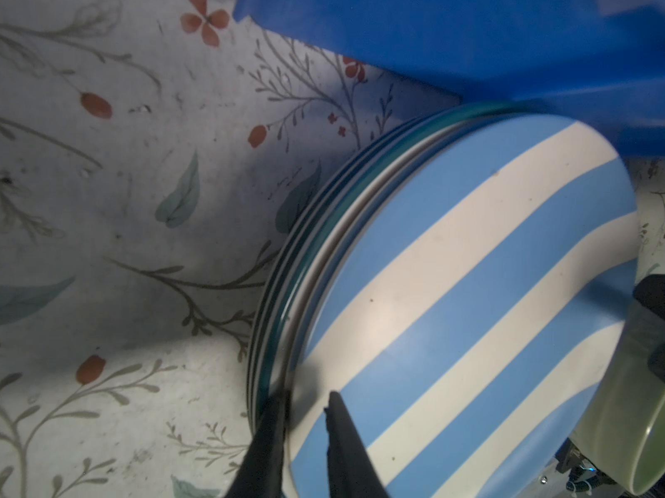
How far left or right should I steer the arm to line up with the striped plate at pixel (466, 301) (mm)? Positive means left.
-71
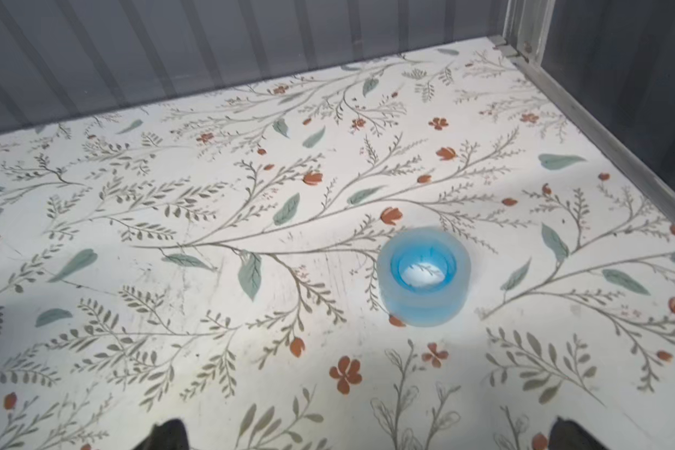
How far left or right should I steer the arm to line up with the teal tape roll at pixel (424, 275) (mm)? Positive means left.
-33
